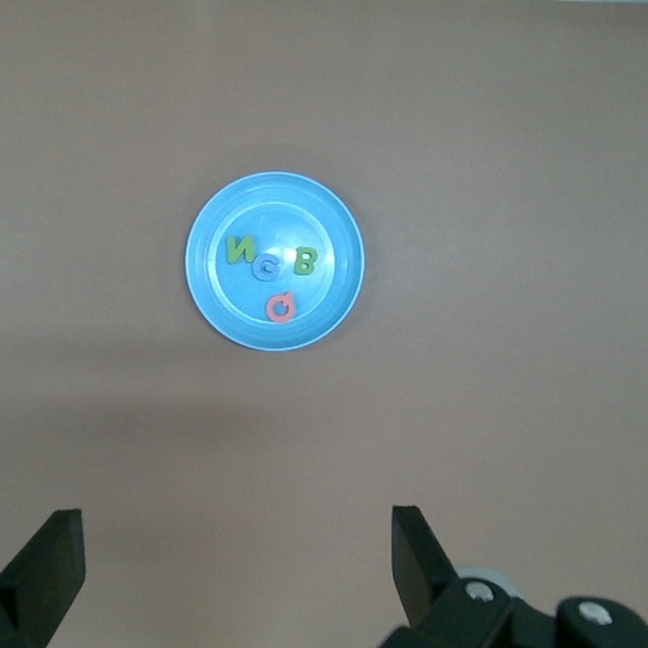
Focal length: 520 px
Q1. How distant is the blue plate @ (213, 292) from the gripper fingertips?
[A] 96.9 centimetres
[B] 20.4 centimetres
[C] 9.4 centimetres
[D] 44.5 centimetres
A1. D

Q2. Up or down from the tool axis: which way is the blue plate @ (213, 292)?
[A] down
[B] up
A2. B

